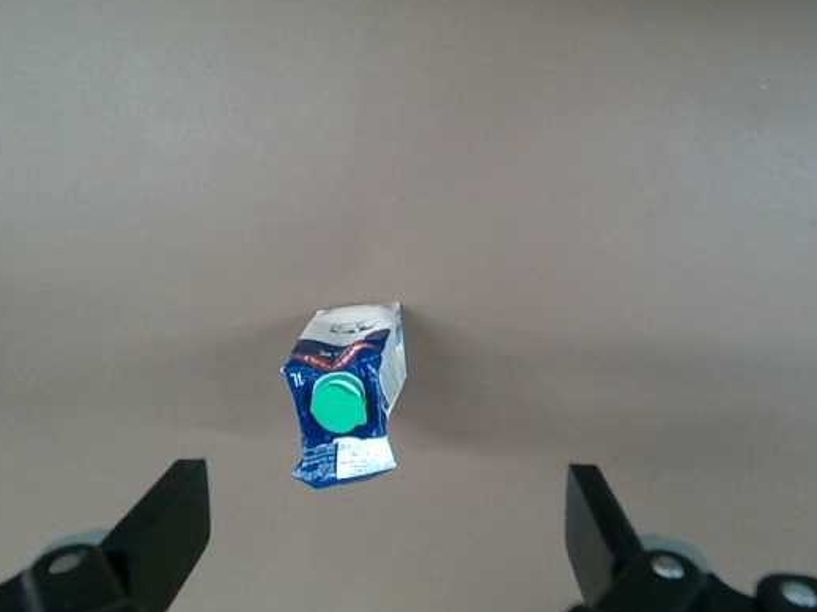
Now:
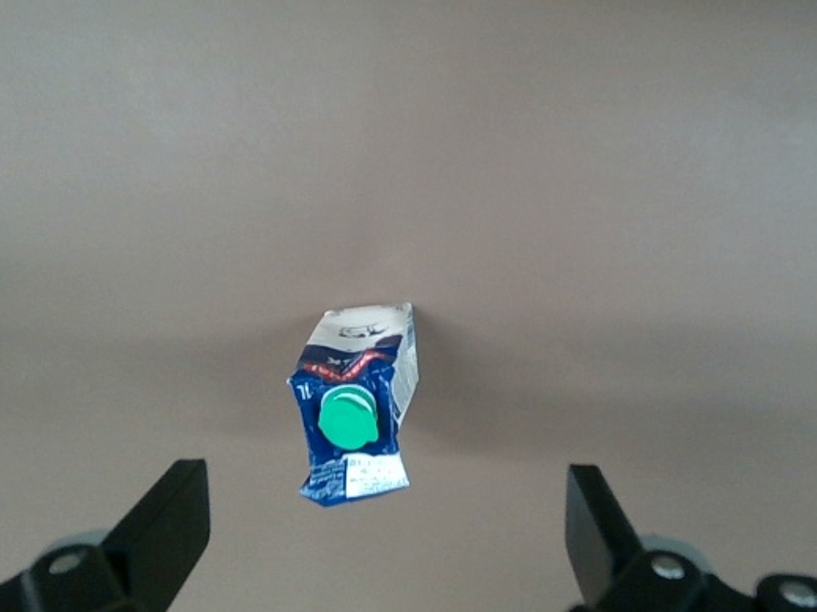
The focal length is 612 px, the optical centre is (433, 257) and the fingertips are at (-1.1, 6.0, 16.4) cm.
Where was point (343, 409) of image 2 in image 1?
[334, 394]
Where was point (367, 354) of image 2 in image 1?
[356, 345]
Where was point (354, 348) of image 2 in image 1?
[345, 342]
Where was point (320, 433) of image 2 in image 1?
[312, 418]
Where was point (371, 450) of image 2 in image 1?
[360, 433]
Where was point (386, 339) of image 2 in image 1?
[374, 333]
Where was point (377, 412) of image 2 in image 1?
[365, 398]
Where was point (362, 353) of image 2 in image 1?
[352, 345]
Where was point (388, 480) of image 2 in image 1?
[376, 462]
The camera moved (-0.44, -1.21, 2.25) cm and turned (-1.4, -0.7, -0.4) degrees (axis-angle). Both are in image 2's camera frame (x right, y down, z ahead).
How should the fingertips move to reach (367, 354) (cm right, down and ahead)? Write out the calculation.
In image 1: (356, 345)
Lens distortion: small
Without the rotation = (356, 345) rotated by (1.4, 0.7, 0.4) degrees = (363, 329)
Parallax in y = 329 - 354 = -25 px
Pixels from centre = 329 - 257 = 72 px
Depth = (focal length × move down - pixels from centre × move ahead) / parallax = (612 × (-1.21) - 72 × 2.25) / (-25) = (-740.52 - 162) / (-25) = -902.52 / (-25) = 36.1 cm
Right of the camera = (x - centre x) × depth / focal length = (367 - 433) × 36.1 / 612 = -3.9 cm
Down from the camera = (y - centre y) × depth / focal length = (354 - 257) × 36.1 / 612 = 5.7 cm
From the fingertips = (right, down, depth) - fingertips = (-3.9, 5.7, 36.1) - (-1.1, 6.0, 16.4) = (-2.8, -0.3, 19.7) cm
Would the fingertips close on that exact spot? no
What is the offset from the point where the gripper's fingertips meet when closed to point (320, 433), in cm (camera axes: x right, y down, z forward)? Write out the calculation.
In image 1: (312, 418)
Lens distortion: small
Without the rotation = (312, 418) rotated by (1.4, 0.7, 0.4) degrees = (319, 401)
Parallax in y = 401 - 433 = -32 px
Pixels from centre = 401 - 257 = 144 px
Depth = (focal length × move down - pixels from centre × move ahead) / parallax = (612 × (-1.21) - 144 × 2.25) / (-32) = (-740.52 - 324) / (-32) = -1064.52 / (-32) = 33.3 cm
Right of the camera = (x - centre x) × depth / focal length = (320 - 433) × 33.3 / 612 = -6.1 cm
Down from the camera = (y - centre y) × depth / focal length = (433 - 257) × 33.3 / 612 = 9.6 cm
From the fingertips = (right, down, depth) - fingertips = (-6.1, 9.6, 33.3) - (-1.1, 6.0, 16.4) = (-5.0, 3.6, 16.9) cm
Would the fingertips close on that exact spot? no
